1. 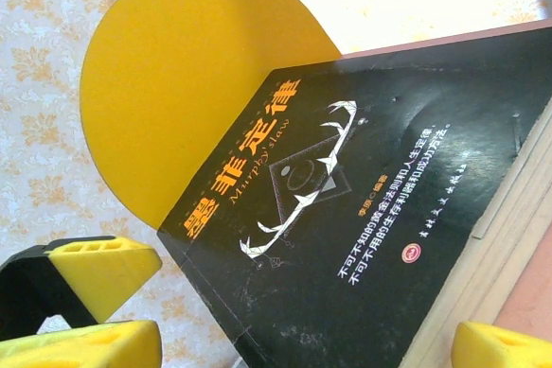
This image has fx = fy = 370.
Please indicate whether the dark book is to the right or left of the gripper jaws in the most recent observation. Right.
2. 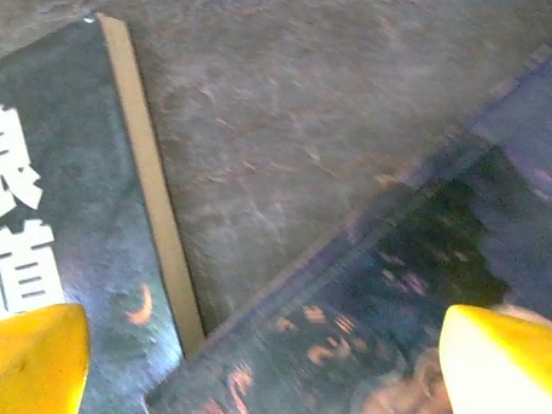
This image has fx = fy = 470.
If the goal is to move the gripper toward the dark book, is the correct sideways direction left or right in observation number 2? Left.
